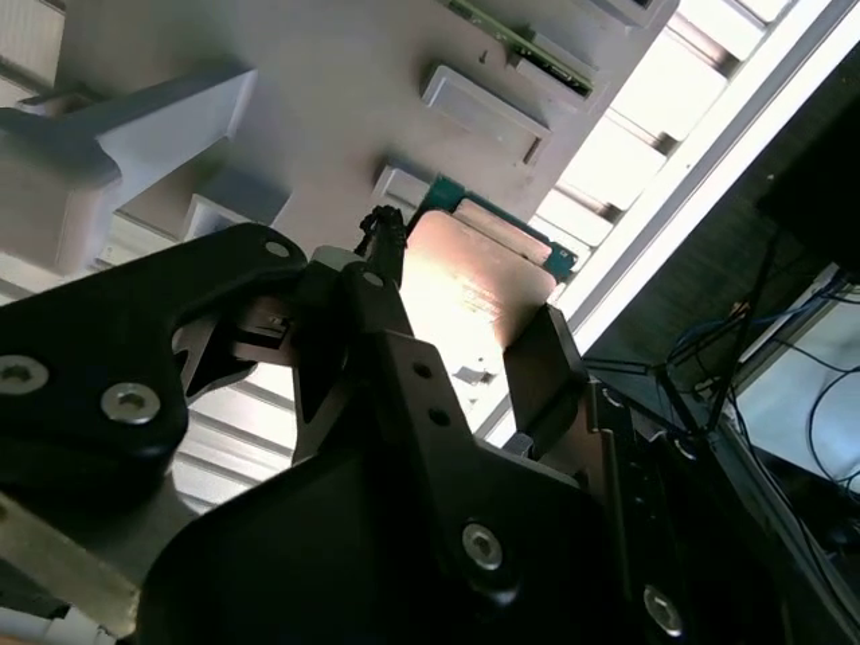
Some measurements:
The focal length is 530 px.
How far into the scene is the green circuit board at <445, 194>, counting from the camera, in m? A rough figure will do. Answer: 0.14
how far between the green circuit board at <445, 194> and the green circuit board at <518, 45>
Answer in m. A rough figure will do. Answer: 0.11
